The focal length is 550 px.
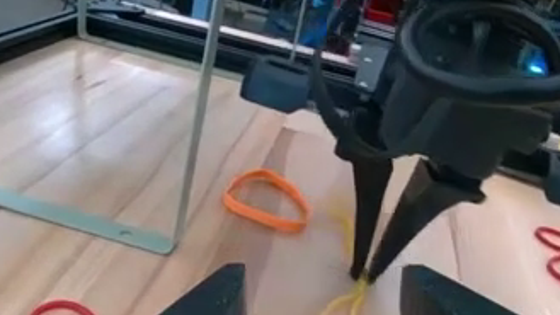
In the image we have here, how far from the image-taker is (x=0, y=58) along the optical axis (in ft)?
1.56

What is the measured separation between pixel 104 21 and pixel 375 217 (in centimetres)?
42.8

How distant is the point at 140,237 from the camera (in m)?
0.29

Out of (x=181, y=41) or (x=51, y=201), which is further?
(x=181, y=41)

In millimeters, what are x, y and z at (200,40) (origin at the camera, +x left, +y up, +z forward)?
(87, 126, 605)

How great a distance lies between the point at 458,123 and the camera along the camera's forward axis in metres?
0.21

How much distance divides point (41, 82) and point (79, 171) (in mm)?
155

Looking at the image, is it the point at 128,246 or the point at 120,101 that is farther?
the point at 120,101

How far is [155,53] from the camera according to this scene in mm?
593

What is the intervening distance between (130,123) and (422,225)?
0.25 meters

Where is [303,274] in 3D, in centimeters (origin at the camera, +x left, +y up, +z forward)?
(-1.3, -6.4, 29.5)

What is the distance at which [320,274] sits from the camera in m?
0.30

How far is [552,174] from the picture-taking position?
253 millimetres

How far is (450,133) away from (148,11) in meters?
0.53

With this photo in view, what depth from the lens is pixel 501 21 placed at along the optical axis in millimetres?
225

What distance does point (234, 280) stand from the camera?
9.6 cm

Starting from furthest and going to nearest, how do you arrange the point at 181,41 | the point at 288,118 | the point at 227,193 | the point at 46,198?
the point at 181,41
the point at 288,118
the point at 227,193
the point at 46,198
